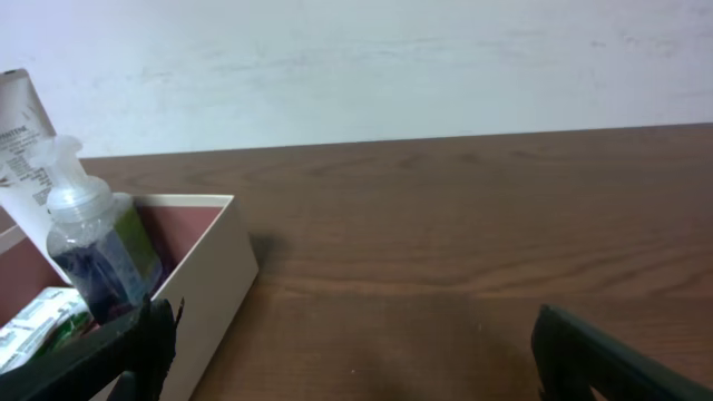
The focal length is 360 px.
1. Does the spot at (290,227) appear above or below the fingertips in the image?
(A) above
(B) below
(A)
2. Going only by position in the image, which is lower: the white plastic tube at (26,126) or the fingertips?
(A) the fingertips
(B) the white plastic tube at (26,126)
(A)
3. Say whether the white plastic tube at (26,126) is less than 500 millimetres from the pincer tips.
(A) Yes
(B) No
(A)
